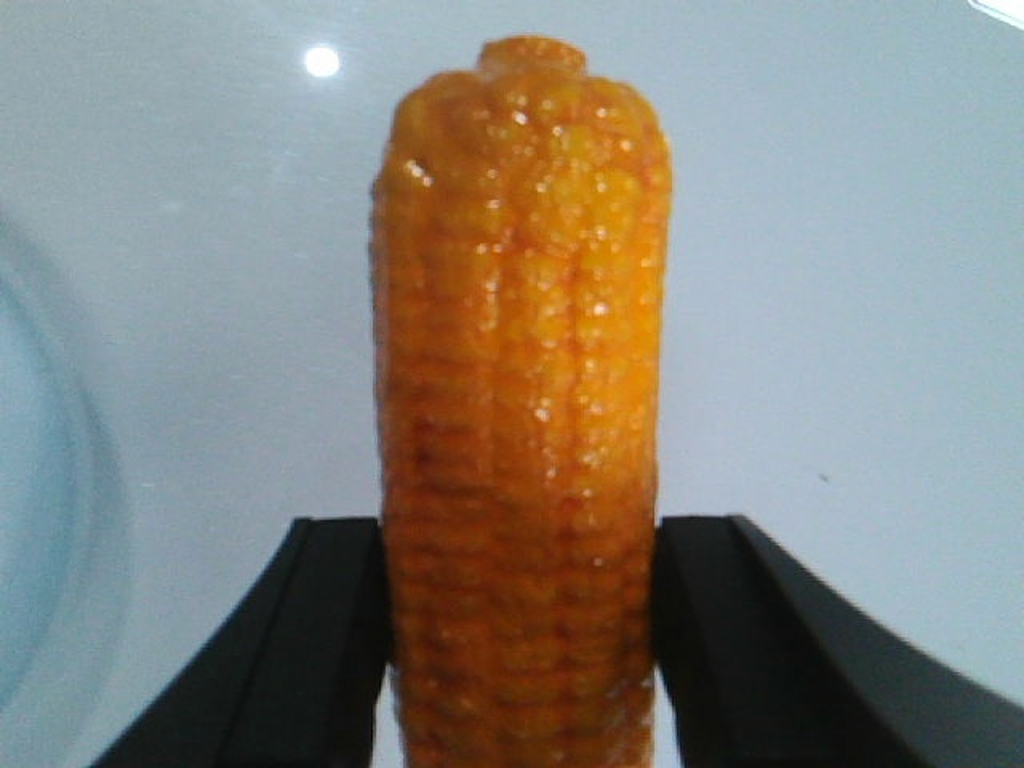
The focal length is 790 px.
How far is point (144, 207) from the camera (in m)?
0.226
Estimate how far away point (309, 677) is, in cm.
8.0
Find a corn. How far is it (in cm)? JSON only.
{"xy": [524, 184], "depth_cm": 9.2}
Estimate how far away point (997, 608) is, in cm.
24.8
